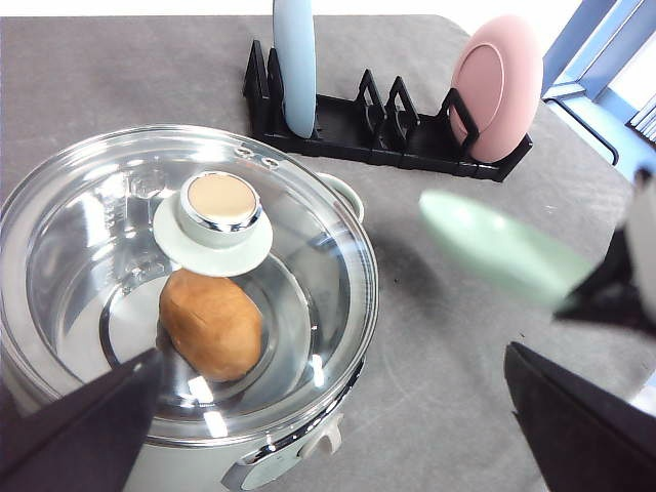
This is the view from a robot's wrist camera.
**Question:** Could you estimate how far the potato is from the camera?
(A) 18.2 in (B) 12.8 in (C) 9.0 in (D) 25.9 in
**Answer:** B

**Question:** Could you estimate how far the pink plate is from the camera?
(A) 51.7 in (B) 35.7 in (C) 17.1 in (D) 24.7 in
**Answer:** D

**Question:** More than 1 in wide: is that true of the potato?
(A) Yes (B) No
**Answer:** A

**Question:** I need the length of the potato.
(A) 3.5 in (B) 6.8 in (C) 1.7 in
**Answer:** A

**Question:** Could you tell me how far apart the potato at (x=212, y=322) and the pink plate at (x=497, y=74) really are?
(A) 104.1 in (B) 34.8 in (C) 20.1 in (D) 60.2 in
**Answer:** C

